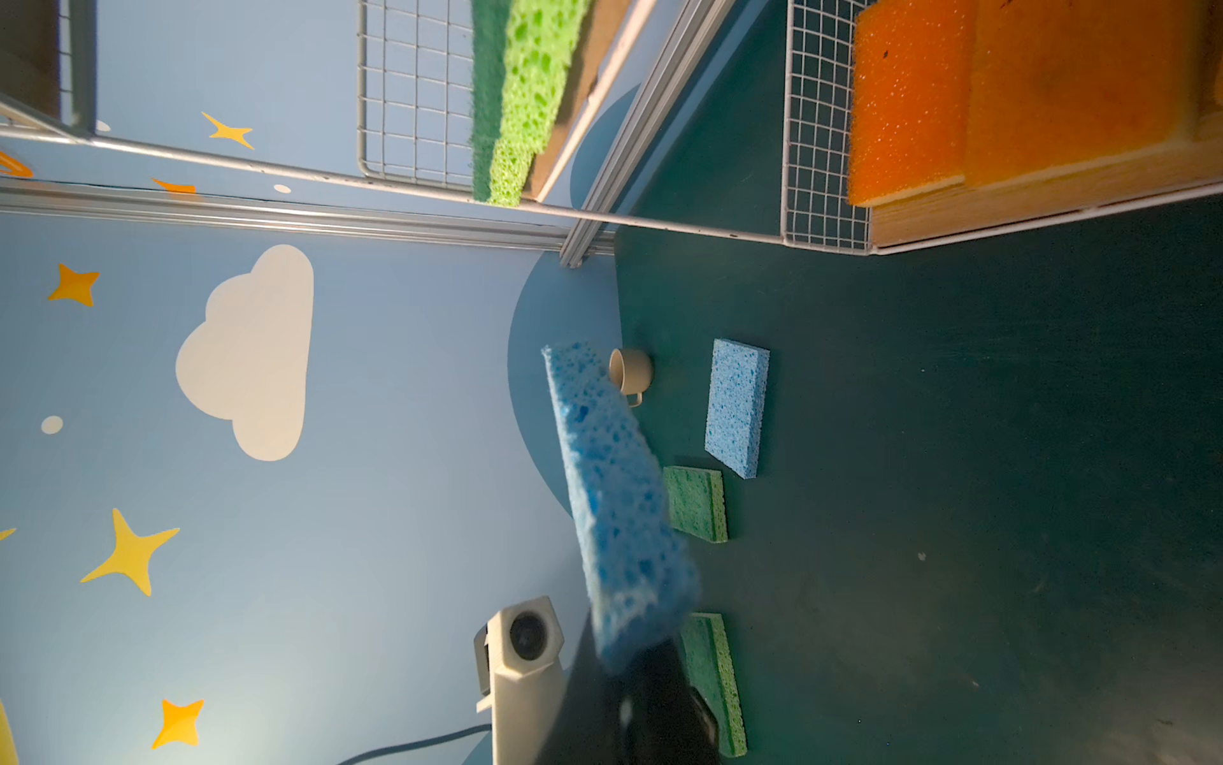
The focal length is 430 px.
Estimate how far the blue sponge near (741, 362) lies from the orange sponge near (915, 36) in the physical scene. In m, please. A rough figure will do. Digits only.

0.26

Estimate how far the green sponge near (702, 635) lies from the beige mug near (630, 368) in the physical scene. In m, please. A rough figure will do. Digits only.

0.33

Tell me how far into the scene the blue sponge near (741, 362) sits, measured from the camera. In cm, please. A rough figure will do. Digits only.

43

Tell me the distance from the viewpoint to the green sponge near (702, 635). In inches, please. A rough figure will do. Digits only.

19

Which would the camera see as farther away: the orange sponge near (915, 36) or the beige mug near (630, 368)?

beige mug

